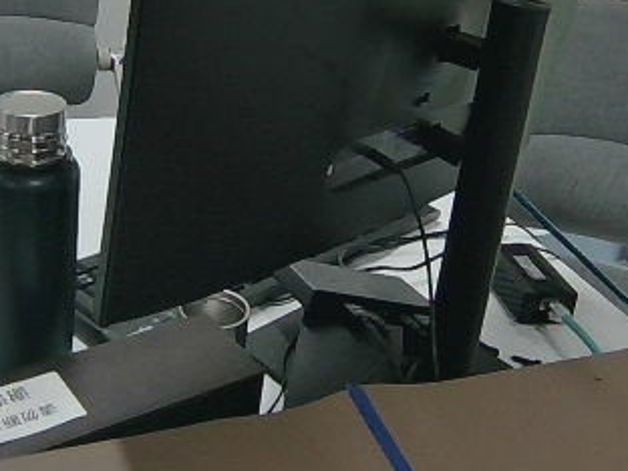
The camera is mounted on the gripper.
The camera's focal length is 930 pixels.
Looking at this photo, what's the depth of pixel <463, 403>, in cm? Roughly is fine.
Close to 61 centimeters.

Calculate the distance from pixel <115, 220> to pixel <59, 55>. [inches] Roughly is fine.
It's about 56 inches.

